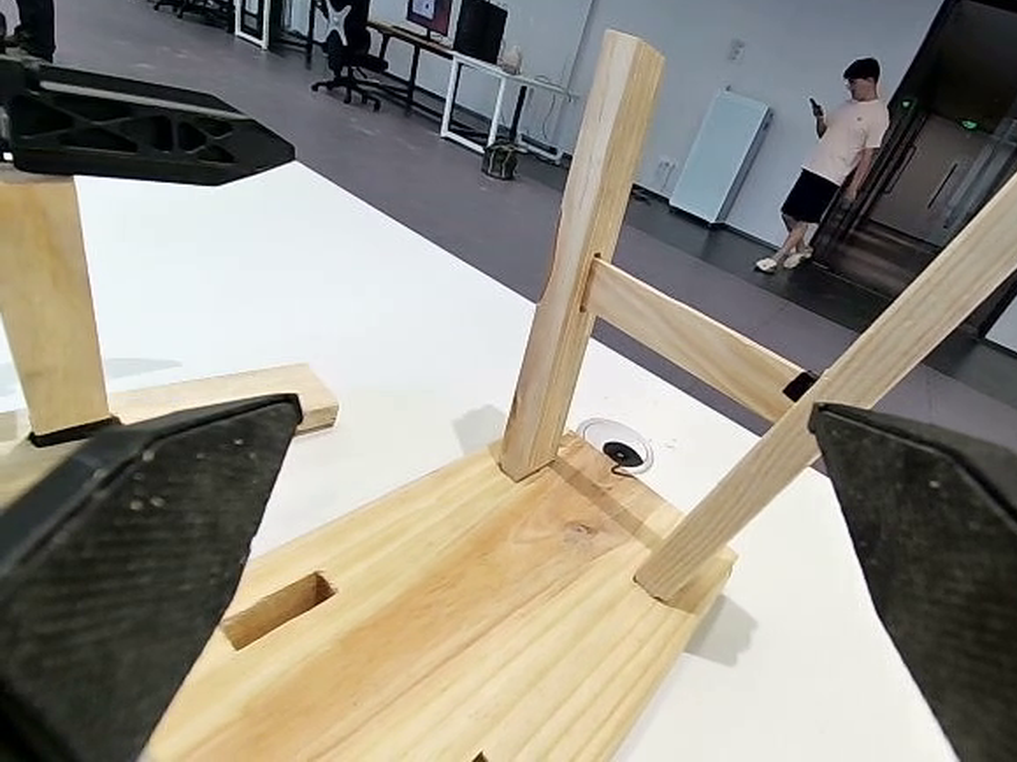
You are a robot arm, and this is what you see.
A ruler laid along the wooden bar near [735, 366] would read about 4.1 inches.
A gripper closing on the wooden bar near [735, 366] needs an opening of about 1.0 inches.
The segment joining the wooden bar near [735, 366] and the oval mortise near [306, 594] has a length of 7.7 inches.
